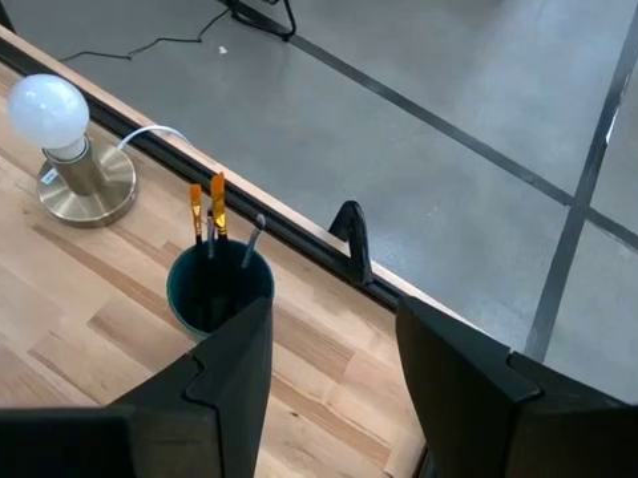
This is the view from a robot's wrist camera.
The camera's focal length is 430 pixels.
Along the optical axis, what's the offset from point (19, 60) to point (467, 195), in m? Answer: approximately 1.22 meters
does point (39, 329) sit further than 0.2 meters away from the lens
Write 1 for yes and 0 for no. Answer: 1
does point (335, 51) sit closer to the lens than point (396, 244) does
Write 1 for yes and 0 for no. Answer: 0
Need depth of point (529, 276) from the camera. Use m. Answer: approximately 1.61 meters
